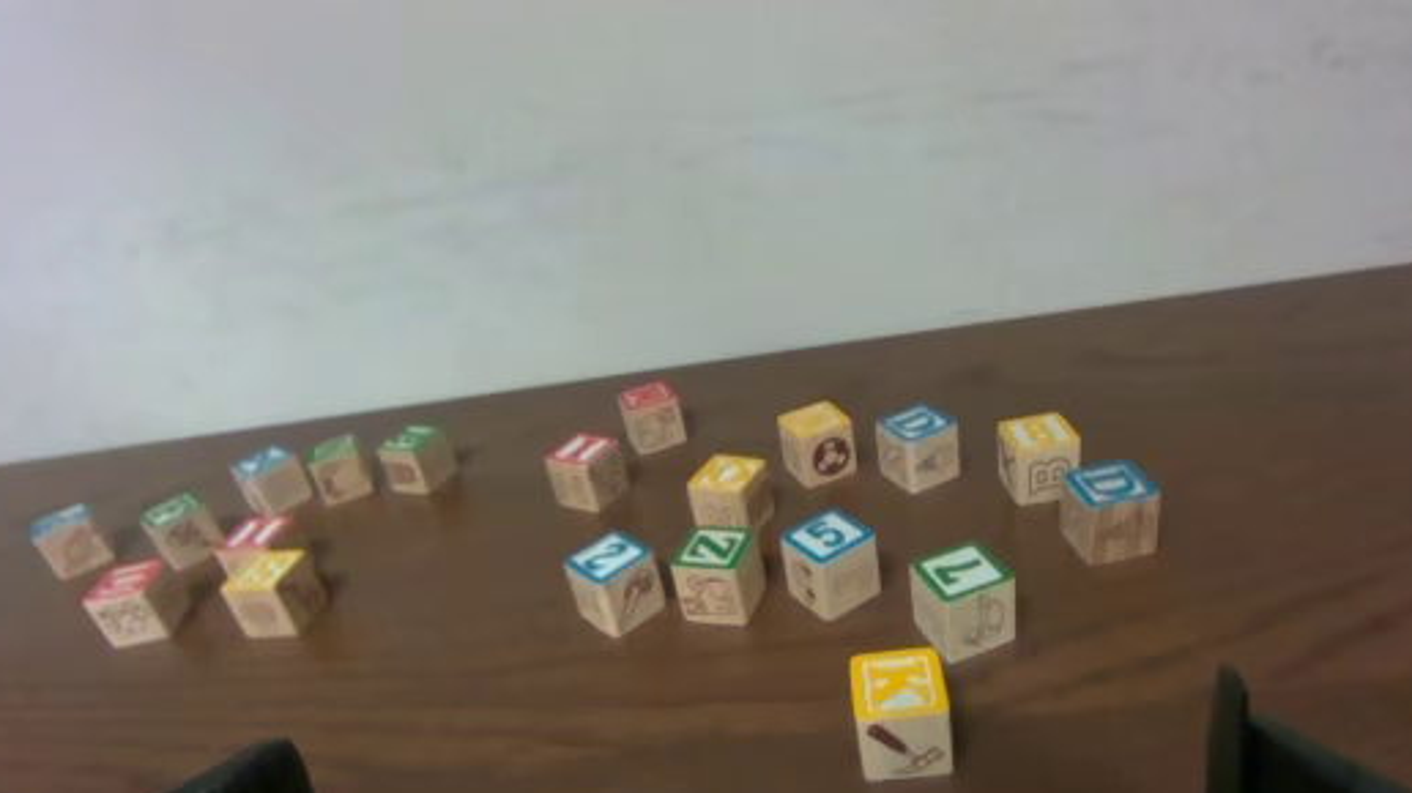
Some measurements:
How far back from the lens is the plain yellow-faced cube at (816, 436)? Tell me briefly. Maybe 45.3 cm.
Jaw opening for the plain yellow-faced cube at (816, 436)? Tell me briefly. Best guess: 3.8 cm.
Quick check: how far is the plain yellow-faced cube at (816, 436) from the yellow block at (896, 679)? Tell me briefly. approx 18.1 cm
depth from camera for the yellow block at (896, 679)
Tell me briefly. It's roughly 29.7 cm from the lens.
